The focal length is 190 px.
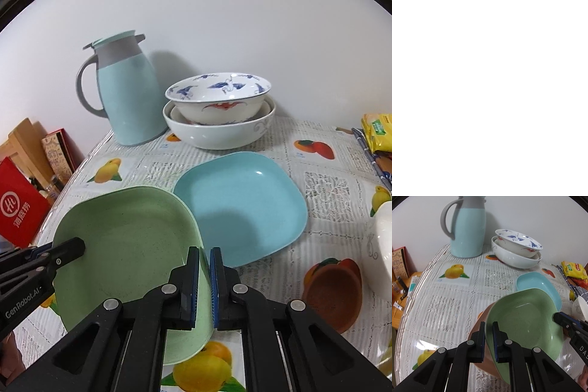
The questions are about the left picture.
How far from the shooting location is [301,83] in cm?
30.1

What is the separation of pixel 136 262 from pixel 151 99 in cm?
29.9

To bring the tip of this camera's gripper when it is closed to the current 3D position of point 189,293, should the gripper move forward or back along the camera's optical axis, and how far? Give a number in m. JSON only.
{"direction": "back", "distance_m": 0.054}

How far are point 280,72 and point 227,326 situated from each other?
1.407 ft

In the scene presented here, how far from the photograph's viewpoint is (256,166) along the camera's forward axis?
0.776 feet

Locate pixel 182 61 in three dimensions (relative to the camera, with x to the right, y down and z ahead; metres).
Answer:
(-0.034, -0.297, 0.332)

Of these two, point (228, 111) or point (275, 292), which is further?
point (228, 111)

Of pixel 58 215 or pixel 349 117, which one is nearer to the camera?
pixel 58 215

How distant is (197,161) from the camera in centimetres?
29.3

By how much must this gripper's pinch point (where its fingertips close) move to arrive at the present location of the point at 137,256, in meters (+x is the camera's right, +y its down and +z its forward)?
(-0.058, 0.009, 0.024)

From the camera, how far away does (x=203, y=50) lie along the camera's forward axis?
0.996 ft

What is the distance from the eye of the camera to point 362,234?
0.17 metres

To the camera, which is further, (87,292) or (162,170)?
(162,170)

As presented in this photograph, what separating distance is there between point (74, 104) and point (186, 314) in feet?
2.13

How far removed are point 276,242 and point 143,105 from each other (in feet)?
1.04

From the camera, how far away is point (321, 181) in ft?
0.75

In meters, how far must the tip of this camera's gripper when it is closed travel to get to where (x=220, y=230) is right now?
0.08

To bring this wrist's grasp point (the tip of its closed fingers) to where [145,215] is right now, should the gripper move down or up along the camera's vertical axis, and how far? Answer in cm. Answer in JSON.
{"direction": "up", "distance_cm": 2.6}

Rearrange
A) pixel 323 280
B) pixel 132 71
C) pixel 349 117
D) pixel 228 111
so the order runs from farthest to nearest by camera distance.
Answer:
pixel 349 117 > pixel 132 71 > pixel 228 111 > pixel 323 280

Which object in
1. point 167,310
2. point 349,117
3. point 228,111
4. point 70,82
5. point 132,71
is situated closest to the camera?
point 167,310

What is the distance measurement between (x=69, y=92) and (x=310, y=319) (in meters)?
0.69

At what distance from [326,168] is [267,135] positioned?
128 mm

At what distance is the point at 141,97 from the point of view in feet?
0.99

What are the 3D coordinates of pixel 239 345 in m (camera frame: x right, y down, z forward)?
(0.039, 0.138, 0.128)

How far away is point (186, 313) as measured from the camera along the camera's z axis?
63 mm

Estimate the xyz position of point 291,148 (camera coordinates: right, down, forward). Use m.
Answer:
(0.163, -0.085, 0.285)

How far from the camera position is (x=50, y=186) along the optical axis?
0.52 meters
